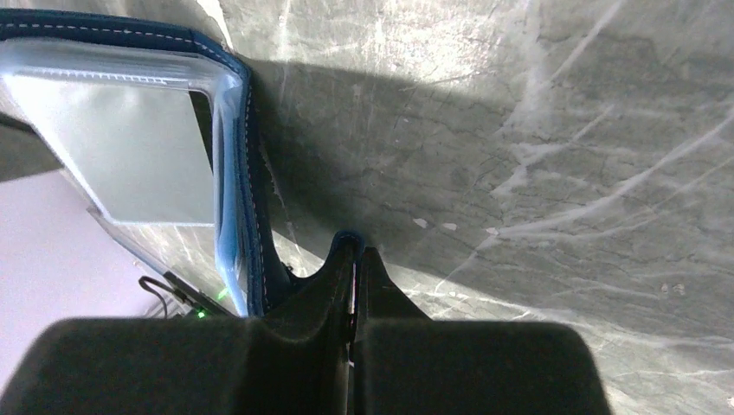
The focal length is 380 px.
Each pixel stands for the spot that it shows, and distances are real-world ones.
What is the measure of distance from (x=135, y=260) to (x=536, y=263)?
0.81 metres

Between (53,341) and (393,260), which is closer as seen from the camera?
(53,341)

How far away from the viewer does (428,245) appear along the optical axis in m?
0.13

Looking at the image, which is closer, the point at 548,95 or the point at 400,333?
the point at 400,333

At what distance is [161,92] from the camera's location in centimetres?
11.9

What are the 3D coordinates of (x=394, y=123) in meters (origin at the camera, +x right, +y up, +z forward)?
(0.005, 0.022, 0.098)

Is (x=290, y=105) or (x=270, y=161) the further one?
(x=270, y=161)

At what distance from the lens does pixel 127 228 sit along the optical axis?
0.52m

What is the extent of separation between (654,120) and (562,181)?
0.070 ft

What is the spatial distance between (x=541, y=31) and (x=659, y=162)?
0.105 feet

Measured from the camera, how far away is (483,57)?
0.07 metres

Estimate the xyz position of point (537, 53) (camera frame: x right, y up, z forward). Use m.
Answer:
(0.029, 0.027, 0.067)

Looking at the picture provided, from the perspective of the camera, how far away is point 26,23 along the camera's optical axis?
11.0 cm

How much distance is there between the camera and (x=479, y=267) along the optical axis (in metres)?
0.12

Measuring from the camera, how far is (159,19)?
0.420 ft

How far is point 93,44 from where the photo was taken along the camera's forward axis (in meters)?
0.12

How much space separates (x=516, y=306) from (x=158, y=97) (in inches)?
5.30

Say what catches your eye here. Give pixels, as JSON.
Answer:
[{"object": "clear sleeve", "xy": [147, 147]}]
